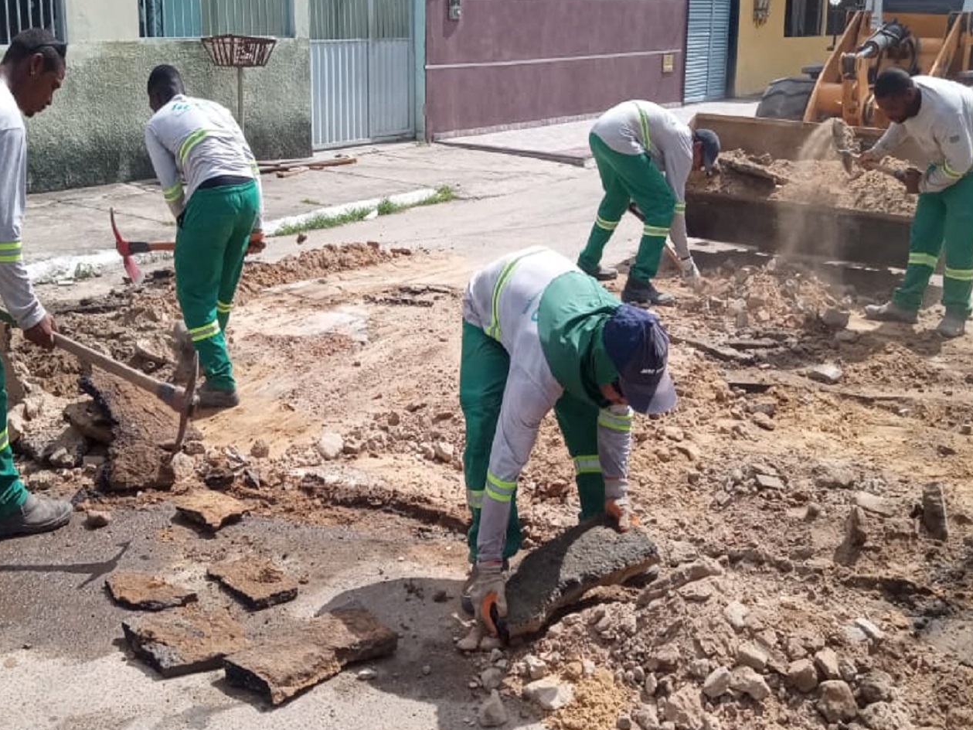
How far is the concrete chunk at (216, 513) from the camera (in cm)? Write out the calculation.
Opposite edges: (176, 497), (239, 520)
Physical span: about 26.2 cm
Span in pixels = sqrt((239 - 176)^2 + (520 - 497)^2) = 67 px
Focal length: about 1250 px
Distance = focal length * physical span / span in pixels = 1250 * 26.2 / 67 = 488.8 cm
